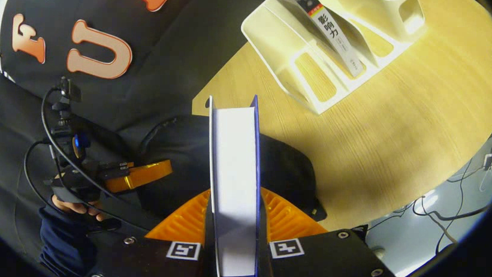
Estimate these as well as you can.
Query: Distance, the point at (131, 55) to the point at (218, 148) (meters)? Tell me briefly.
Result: The estimated distance from the point at (218, 148) to the point at (131, 55) is 0.723 m.
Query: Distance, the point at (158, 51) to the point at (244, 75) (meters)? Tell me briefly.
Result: The estimated distance from the point at (244, 75) to the point at (158, 51) is 0.359 m.
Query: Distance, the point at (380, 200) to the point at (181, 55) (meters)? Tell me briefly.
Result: The estimated distance from the point at (181, 55) to the point at (380, 200) is 0.804 m.
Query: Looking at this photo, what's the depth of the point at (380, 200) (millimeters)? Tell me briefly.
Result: From where the picture was taken, the point at (380, 200) is about 237 mm away.
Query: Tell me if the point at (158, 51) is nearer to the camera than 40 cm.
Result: No
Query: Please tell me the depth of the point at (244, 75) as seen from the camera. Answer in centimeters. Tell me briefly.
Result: From the lens, the point at (244, 75) is about 63.3 cm away.
